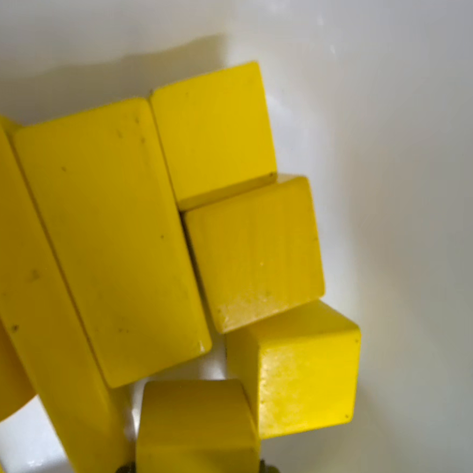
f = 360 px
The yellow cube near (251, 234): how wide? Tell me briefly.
Best guess: 30 mm.
